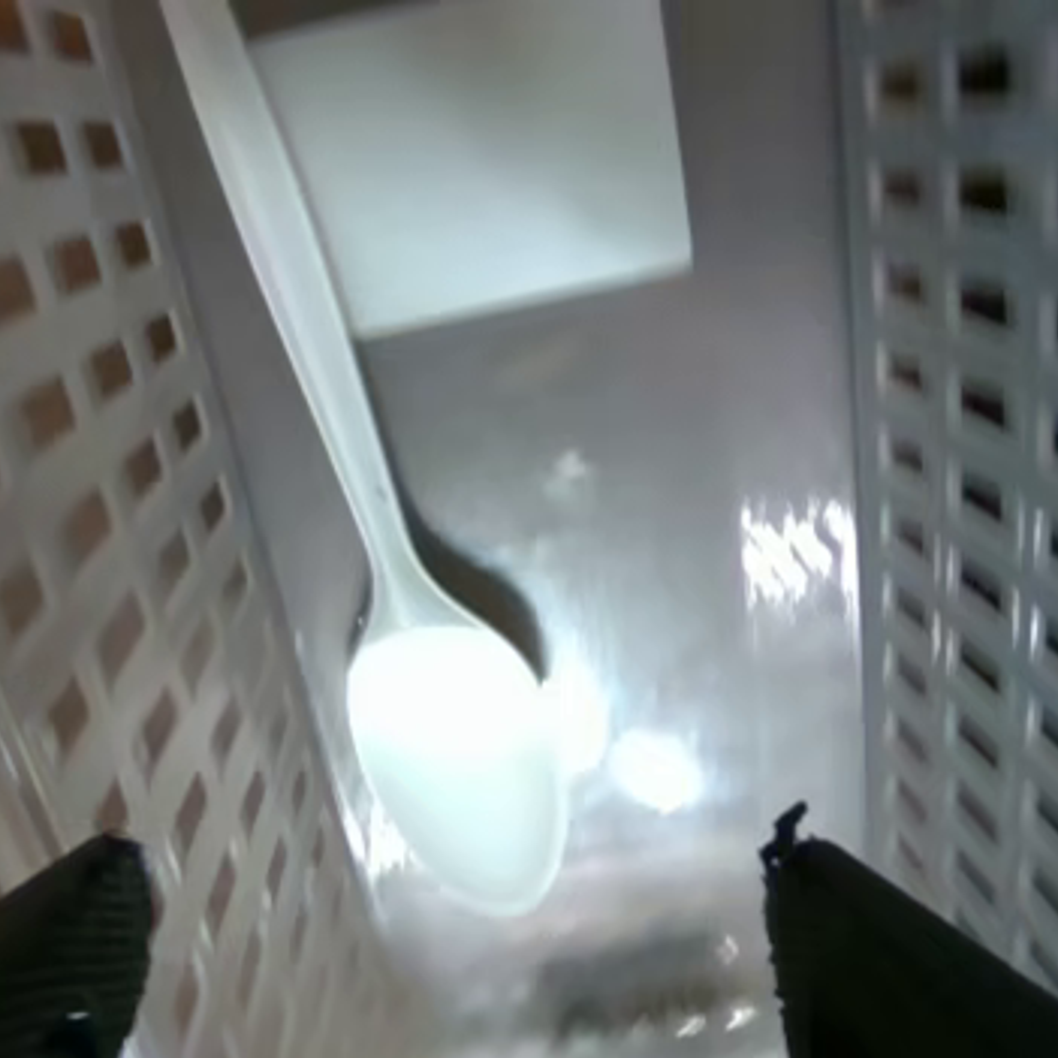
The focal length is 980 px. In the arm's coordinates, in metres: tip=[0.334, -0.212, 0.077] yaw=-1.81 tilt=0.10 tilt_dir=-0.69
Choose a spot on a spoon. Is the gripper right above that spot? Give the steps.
Spoon: at (444, 688)
Where the gripper would land: (420, 562)
Offset right in the image ≈ 0.005 m
Offset up in the image ≈ -0.025 m
Image right, in the arm's axes = (cos(yaw), sin(yaw)) = (cos(-1.81), sin(-1.81)) = (-0.237, -0.972)
Image up, in the arm's axes = (-sin(yaw), cos(yaw)) = (0.972, -0.237)
Move = offset right * image right + offset up * image up = 0.005 * (-0.237, -0.972) + (-0.025) * (0.972, -0.237) = (-0.025, 0.001) m
New position = tip + move = (0.334, -0.212) + (-0.025, 0.001) = (0.309, -0.211) m
Distance to move = sqrt((-0.025)^2 + 0.001^2) = 0.025 m
Lined up (within 0.02 m)? 0.025 >= 0.02, so no
